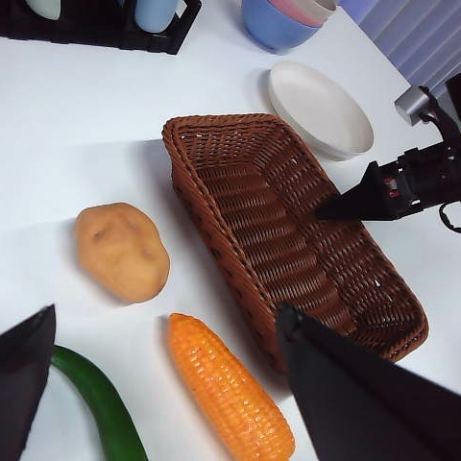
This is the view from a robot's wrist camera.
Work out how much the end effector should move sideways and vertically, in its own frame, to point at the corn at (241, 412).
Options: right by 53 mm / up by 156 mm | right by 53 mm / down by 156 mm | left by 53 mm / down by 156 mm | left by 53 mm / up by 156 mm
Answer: right by 53 mm / down by 156 mm
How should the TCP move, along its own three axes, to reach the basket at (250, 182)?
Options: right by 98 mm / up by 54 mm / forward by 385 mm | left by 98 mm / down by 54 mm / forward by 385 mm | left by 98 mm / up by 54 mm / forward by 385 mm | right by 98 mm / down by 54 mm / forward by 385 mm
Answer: right by 98 mm / down by 54 mm / forward by 385 mm
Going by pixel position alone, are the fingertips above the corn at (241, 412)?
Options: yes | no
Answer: yes
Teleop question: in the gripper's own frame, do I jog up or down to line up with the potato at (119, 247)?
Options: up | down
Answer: down
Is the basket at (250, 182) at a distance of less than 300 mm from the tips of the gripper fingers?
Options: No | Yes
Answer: No
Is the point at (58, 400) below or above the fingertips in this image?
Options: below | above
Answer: below
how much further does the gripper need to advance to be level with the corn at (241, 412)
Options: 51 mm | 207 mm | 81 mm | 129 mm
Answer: 129 mm
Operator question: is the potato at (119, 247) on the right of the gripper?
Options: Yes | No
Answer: No
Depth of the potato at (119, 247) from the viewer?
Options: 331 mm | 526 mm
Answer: 331 mm
